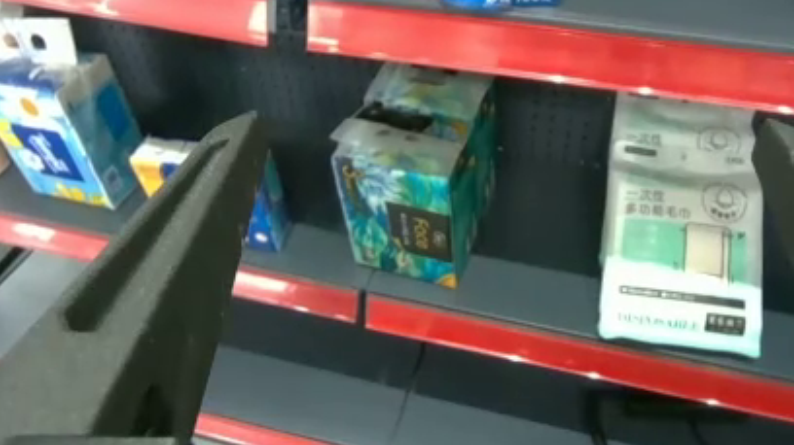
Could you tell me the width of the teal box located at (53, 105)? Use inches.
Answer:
My estimate is 5.9 in.
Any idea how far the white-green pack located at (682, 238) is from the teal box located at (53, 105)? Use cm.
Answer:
Straight line: 70.0 cm.
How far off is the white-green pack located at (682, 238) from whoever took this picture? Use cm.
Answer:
Approximately 69.5 cm.
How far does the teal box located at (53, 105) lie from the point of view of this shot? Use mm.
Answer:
Roughly 694 mm.
